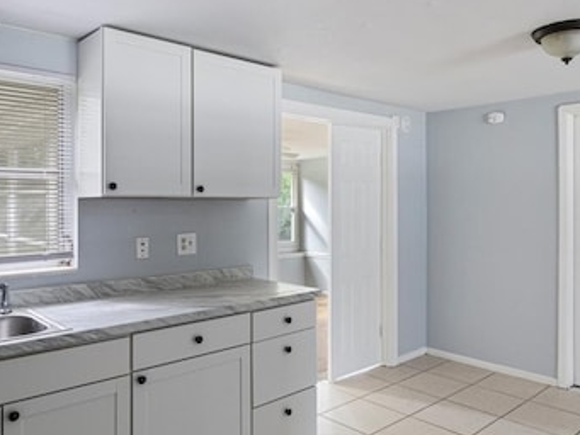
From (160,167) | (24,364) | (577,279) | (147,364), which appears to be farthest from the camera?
(577,279)

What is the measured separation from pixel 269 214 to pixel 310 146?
323 centimetres

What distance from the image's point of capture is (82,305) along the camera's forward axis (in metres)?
2.35

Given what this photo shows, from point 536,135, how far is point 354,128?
4.48 ft

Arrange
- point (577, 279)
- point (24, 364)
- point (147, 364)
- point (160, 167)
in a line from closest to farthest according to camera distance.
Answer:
point (24, 364)
point (147, 364)
point (160, 167)
point (577, 279)

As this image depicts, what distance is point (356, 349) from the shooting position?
4.00 m

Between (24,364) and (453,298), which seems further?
(453,298)

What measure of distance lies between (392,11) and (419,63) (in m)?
0.84

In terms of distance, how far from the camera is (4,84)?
234cm

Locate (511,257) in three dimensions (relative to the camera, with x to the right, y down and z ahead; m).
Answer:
(1.75, 0.31, 3.95)

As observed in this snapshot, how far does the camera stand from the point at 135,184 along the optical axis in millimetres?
2395

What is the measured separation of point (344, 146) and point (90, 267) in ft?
6.92

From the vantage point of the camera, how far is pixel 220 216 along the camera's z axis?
3069 millimetres

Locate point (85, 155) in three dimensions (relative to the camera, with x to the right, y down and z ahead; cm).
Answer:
(-99, -30, 244)

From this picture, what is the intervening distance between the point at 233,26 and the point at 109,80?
0.63 metres

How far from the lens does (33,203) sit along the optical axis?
2.44 metres

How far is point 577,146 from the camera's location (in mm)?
3633

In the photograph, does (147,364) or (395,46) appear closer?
(147,364)

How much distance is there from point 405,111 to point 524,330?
2.00m

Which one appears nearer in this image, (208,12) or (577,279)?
(208,12)

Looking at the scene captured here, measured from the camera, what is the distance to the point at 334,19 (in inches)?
87.7

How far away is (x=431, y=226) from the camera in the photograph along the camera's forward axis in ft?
14.6

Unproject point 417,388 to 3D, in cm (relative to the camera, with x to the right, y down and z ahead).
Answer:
(94, 126, 370)
